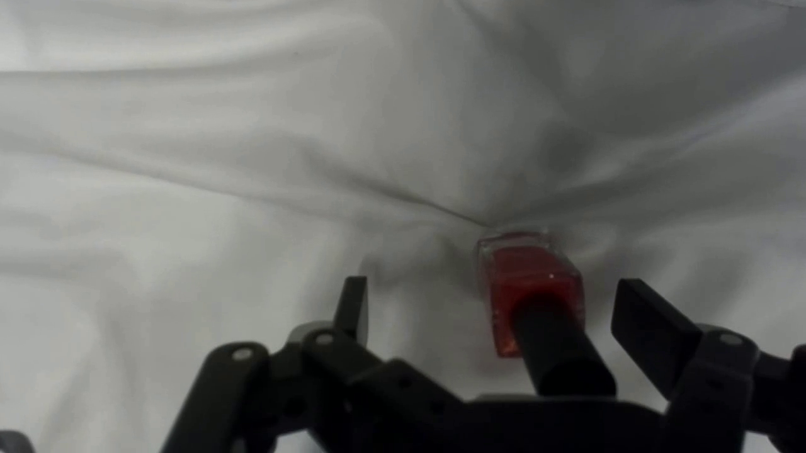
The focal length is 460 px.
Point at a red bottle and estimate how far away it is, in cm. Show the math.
Position in the image: (527, 269)
Opposite edges: (487, 300), (581, 276)
Apparent span = sqrt((581 - 487)^2 + (300 - 276)^2) = 97 px
Real span: about 2.8 cm
Depth = focal length * real span / apparent span = 460 * 2.8 / 97 = 13.3 cm
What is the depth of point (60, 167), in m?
0.176
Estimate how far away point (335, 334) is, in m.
0.117
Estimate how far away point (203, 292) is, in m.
0.183
